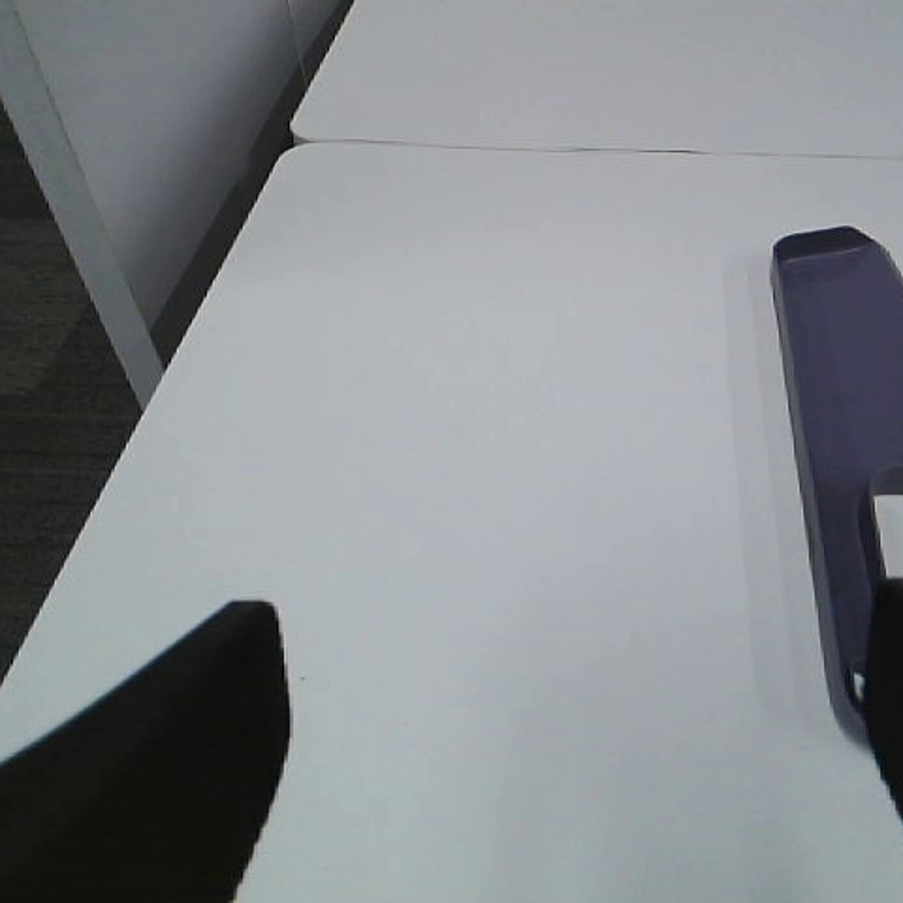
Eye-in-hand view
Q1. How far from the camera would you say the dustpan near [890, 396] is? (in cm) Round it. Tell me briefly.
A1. Depth: 50 centimetres.

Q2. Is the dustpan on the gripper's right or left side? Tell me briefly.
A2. Easy: right.

